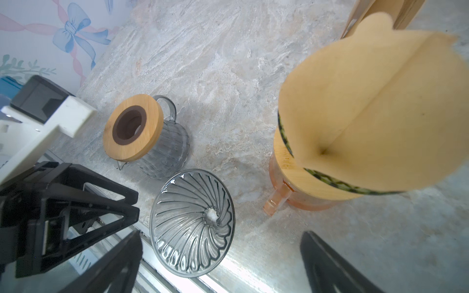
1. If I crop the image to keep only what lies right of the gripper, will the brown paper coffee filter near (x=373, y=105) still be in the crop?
yes
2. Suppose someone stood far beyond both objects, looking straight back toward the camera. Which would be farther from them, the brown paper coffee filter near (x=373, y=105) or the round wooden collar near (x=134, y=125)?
the brown paper coffee filter
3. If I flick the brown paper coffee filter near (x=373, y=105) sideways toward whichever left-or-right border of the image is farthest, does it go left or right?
left
